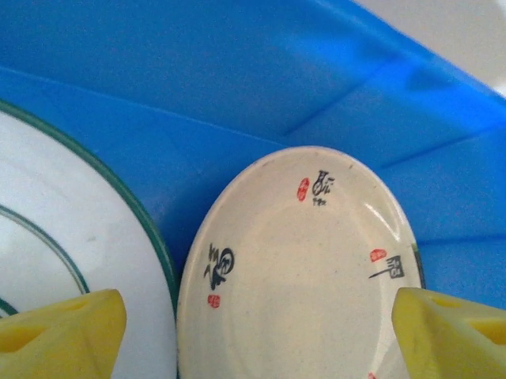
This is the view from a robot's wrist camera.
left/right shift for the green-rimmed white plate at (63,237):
left by 7 cm
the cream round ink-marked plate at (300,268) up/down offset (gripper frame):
down by 4 cm
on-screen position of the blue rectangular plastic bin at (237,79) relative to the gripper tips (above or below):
above
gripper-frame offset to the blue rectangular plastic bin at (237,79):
left by 1 cm / up by 6 cm / forward by 8 cm
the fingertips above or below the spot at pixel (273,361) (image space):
above
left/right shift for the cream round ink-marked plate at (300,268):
right by 2 cm
